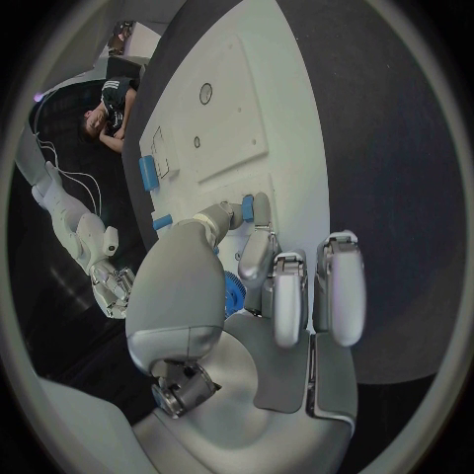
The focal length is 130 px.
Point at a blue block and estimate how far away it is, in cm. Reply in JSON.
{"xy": [147, 163], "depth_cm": 23.1}
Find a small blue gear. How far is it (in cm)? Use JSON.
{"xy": [236, 291], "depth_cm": 19.2}
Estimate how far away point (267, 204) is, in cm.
12.3
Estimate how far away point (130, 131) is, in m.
0.325
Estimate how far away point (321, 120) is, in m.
0.082
